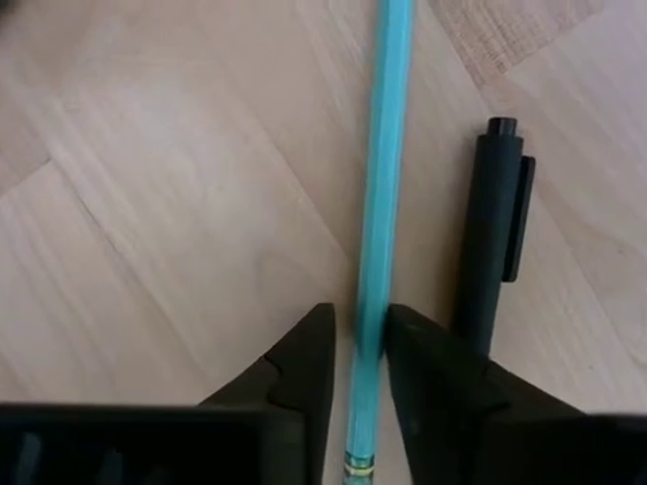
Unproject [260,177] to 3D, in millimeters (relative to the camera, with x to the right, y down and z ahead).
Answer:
(-14, -14, 97)

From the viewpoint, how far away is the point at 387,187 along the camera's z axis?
0.308ft

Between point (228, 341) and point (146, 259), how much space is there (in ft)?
0.087

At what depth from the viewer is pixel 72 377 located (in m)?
0.102

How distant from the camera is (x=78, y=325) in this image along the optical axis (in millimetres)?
100

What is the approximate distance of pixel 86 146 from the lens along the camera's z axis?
95 millimetres

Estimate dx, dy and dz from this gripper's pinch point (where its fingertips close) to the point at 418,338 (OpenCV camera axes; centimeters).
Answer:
(0.9, -0.2, -2.7)

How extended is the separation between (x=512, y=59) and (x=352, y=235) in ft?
0.169

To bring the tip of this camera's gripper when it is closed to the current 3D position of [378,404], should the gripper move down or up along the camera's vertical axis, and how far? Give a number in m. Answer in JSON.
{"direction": "down", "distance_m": 0.018}

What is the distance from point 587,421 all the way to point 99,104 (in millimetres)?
102

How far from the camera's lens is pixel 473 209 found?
94mm

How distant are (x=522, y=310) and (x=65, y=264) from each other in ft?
0.348

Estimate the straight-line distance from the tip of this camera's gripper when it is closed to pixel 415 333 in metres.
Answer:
0.026

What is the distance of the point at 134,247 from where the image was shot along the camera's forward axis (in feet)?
0.322

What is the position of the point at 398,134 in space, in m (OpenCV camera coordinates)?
(0.016, -0.023, 0.093)

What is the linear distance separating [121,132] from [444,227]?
7.4cm

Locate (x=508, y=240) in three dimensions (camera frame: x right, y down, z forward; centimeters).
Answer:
(4.1, 0.0, 9.6)

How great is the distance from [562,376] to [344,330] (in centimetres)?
5.4

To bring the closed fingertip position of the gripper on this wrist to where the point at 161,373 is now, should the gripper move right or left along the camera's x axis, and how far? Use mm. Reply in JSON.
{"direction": "left", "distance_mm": 48}

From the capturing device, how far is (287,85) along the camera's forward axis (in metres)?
0.094

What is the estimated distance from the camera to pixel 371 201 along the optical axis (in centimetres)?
9.5

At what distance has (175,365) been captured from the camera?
0.335ft
